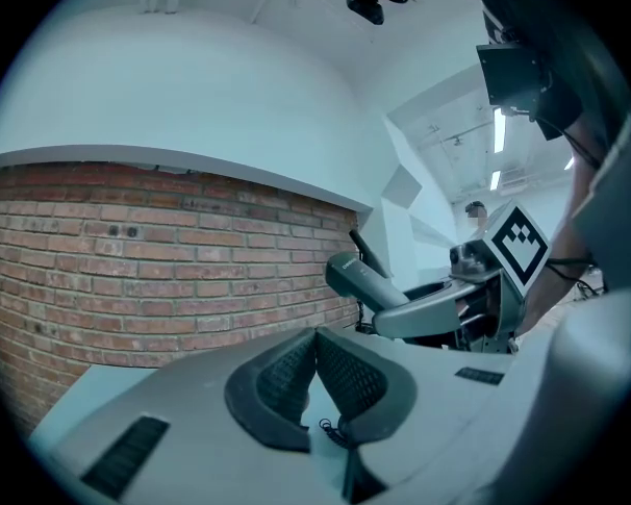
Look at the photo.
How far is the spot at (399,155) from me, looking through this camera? 29.4 inches
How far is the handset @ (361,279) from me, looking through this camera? 6.5 inches
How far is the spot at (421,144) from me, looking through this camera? 85.1 inches
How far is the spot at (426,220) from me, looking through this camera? 61.0 inches
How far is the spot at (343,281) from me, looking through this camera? 6.7 inches
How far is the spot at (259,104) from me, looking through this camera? 19.3 inches
